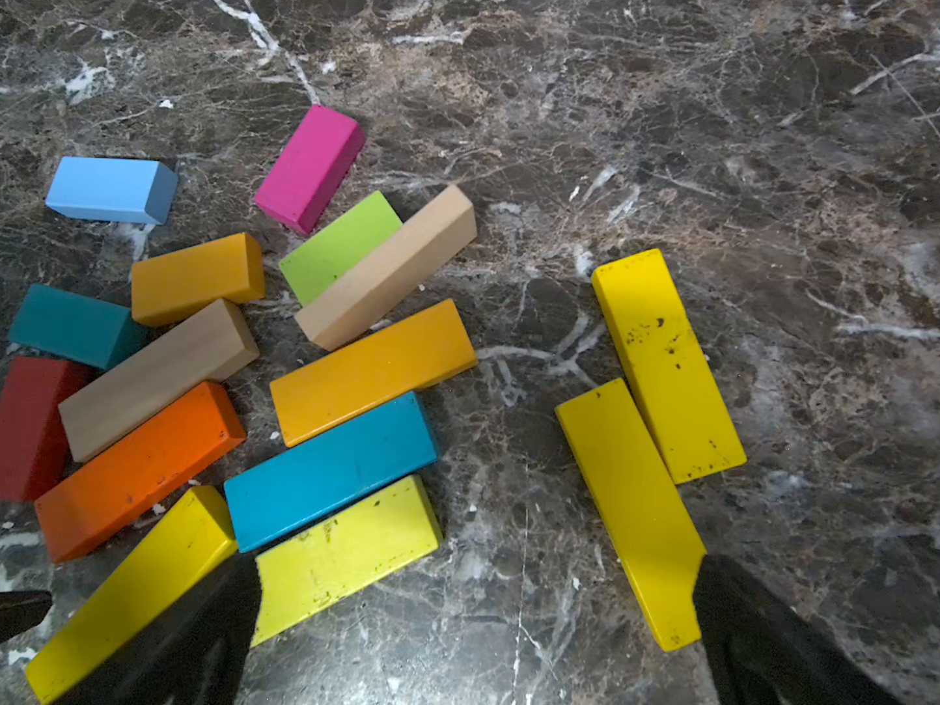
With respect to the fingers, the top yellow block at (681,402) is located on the right.
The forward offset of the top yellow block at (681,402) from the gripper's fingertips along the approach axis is 0.086 metres.
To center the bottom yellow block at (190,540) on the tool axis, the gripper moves 0.120 metres to the left and 0.071 metres down.
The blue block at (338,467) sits 0.109 metres from the gripper's fingertips.
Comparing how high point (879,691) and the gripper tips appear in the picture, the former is lower.
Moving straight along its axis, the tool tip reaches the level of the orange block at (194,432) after 0.094 metres.
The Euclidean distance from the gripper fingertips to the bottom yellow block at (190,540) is 0.154 metres.
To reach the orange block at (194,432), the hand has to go left.
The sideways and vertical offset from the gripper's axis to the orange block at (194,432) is 0.127 metres to the left and 0.042 metres down.
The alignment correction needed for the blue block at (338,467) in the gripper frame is 0.058 metres to the left and 0.047 metres down.
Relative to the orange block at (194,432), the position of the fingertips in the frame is lower.
